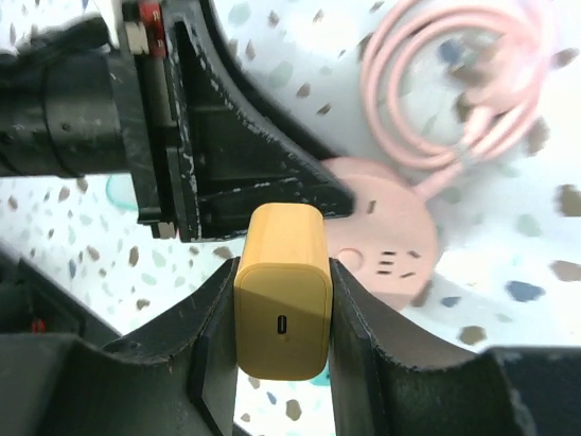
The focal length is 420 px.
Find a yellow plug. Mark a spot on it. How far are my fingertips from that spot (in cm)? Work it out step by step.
Where the fingertips would meet: at (283, 268), depth ~ 14.9 cm
Yellow plug: at (282, 281), depth ~ 11.2 cm
Forward = object depth - fingertip depth = 11.2 - 14.9 = -3.7 cm
Right of the fingertips ~ 0.0 cm
Down from the fingertips ~ -0.1 cm
Straight-line distance = sqrt(forward**2 + right**2 + down**2) = sqrt((-3.7)**2 + 0.0**2 + (-0.1)**2) = 3.7 cm
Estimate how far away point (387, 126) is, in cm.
26.6
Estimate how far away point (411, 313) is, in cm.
27.5
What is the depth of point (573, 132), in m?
0.218
